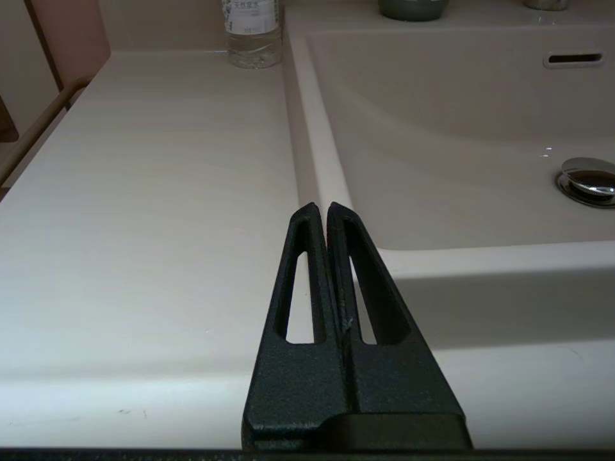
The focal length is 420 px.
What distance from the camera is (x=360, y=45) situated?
0.436m

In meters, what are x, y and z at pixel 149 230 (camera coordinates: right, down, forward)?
(-0.111, 0.000, 0.284)

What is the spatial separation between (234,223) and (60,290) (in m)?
0.118

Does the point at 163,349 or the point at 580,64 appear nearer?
the point at 163,349

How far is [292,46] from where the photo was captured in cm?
38.5

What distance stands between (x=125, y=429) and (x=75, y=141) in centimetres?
28.3

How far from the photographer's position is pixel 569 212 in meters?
0.403

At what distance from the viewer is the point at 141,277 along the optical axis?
0.827 feet

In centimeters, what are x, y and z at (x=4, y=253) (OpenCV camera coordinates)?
(-20.2, 1.6, 26.2)

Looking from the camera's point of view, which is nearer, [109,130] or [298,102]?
[298,102]

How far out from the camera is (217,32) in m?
0.526

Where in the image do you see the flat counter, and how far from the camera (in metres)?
(132, 225), 0.287 metres

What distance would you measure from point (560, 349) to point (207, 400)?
0.168 metres

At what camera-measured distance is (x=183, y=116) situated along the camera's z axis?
40.6 centimetres

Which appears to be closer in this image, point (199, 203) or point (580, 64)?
point (199, 203)

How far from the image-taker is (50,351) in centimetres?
21.0

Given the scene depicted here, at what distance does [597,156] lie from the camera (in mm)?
476

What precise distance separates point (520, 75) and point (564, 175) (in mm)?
121
